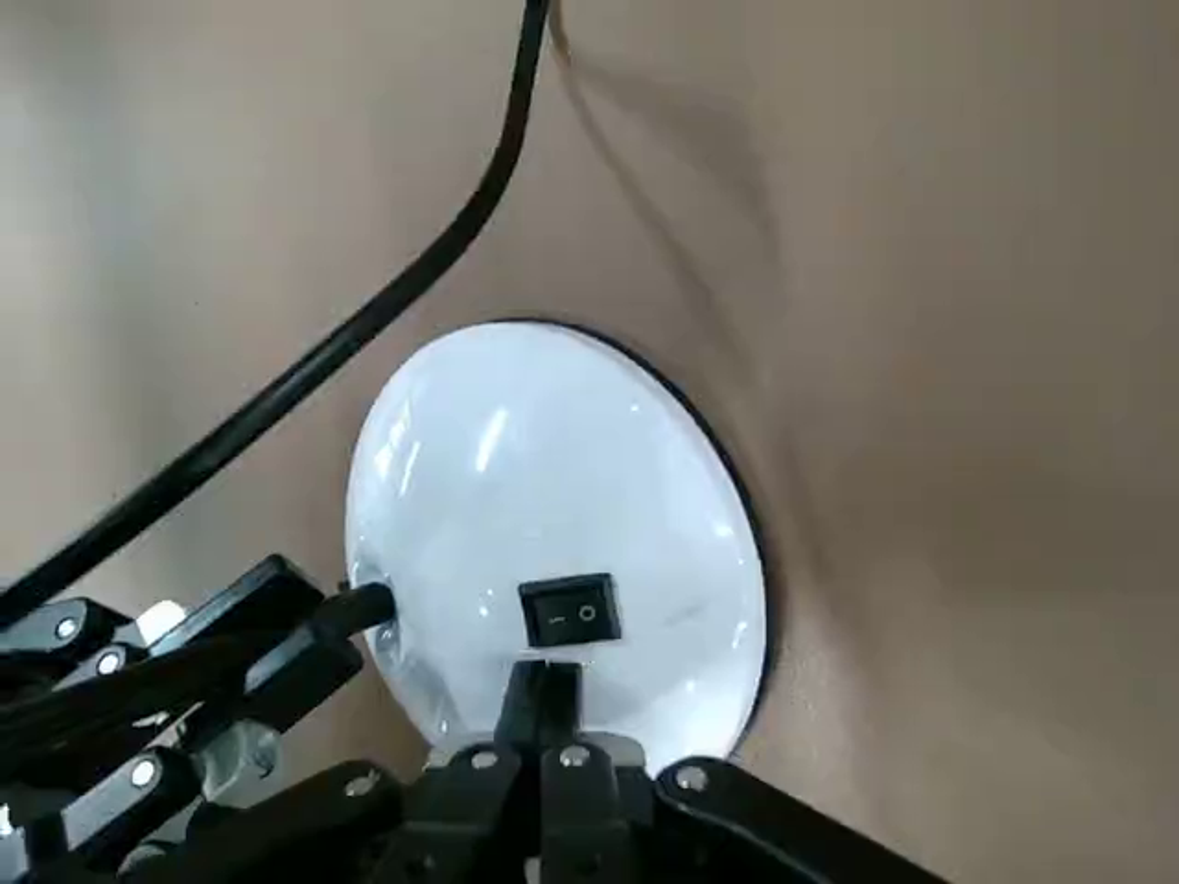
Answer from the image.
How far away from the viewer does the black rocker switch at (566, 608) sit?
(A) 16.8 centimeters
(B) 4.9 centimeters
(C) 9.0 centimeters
(A)
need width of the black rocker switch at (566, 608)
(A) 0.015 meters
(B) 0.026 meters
(A)
